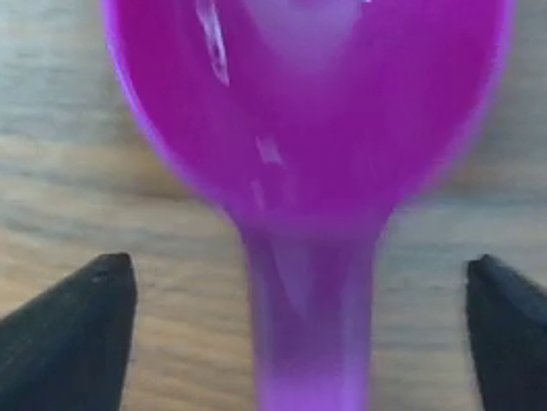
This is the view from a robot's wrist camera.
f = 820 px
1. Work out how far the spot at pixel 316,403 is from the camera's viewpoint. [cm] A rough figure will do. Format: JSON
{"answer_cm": 20}
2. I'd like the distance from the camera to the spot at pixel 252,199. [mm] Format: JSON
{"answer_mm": 169}
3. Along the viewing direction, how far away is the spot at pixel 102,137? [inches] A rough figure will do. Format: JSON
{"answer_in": 7}
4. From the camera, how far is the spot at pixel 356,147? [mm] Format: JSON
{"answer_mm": 163}
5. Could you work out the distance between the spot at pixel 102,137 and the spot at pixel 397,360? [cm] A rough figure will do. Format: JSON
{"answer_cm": 9}
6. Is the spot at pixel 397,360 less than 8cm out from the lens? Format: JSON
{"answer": false}
